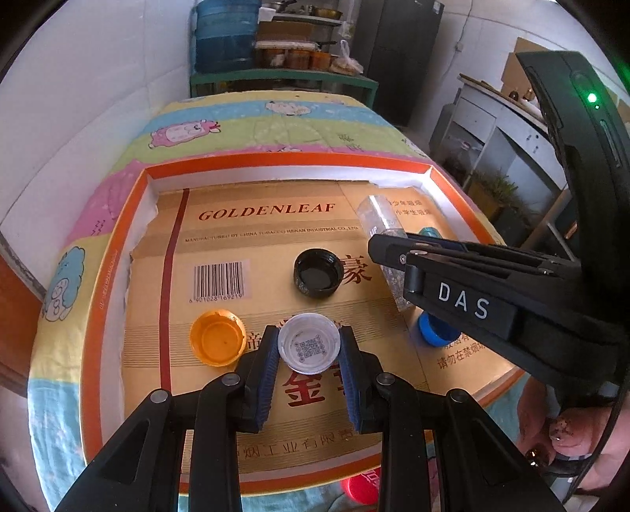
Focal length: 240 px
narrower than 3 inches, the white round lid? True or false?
true

